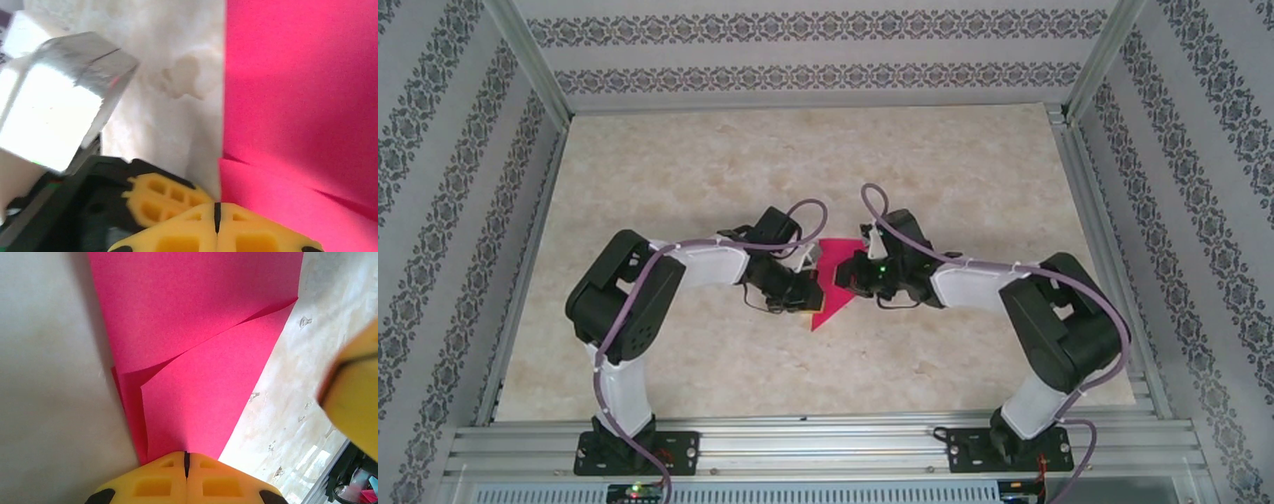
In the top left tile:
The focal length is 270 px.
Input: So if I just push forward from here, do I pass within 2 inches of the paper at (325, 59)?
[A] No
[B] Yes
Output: [A] No
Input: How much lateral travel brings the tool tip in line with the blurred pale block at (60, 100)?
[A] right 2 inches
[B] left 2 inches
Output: [B] left 2 inches
